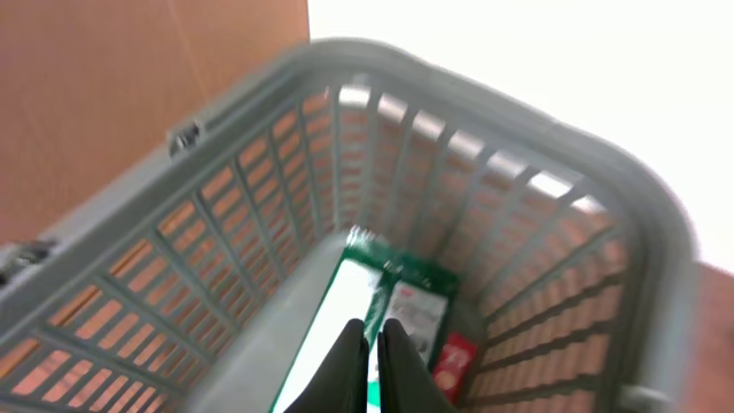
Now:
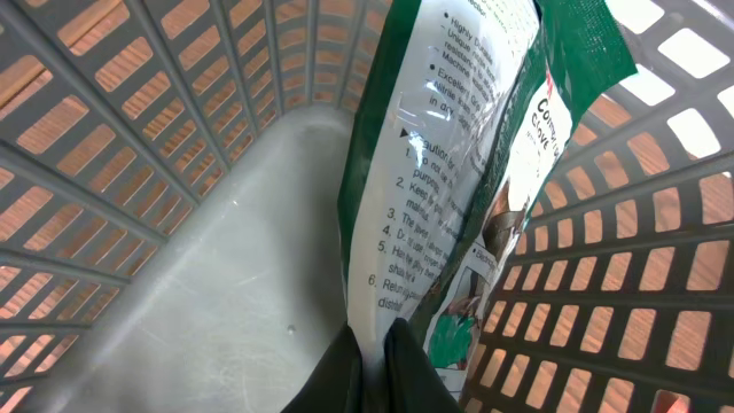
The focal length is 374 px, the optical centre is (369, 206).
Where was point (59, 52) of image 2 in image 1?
[211, 215]
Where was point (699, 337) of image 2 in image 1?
[577, 357]
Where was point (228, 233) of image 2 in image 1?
[283, 325]
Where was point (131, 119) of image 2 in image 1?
[234, 246]
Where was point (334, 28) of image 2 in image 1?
[351, 182]
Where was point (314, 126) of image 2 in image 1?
[344, 245]
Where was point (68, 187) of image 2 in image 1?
[199, 285]
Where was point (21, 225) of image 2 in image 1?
[175, 306]
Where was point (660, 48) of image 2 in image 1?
[531, 182]
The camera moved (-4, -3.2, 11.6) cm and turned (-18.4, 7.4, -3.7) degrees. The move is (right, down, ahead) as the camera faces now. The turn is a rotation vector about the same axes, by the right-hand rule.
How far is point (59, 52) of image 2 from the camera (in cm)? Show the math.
In image 1: (211, 215)
Lens distortion: small
Without the rotation = (211, 215) rotated by (18.4, -7.4, 3.7) degrees = (144, 74)
Shift in x = 144 - 59 = 85 px
Pixels from centre = 144 - 369 = -225 px
Depth = (focal length * move right - pixels from centre * move ahead) / shift = (374 * (-4) - (-225) * 11.6) / 85 = (-1496 - (-2610)) / 85 = 1114 / 85 = 13.1 cm
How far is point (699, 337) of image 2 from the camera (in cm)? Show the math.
In image 1: (577, 357)
Lens distortion: small
Without the rotation = (577, 357) rotated by (18.4, -7.4, 3.7) degrees = (500, 235)
Shift in x = 500 - 699 = -199 px
Pixels from centre = 500 - 369 = 131 px
Depth = (focal length * move right - pixels from centre * move ahead) / shift = (374 * (-4) - 131 * 11.6) / (-199) = (-1496 - 1519.6) / (-199) = -3015.6 / (-199) = 15.2 cm
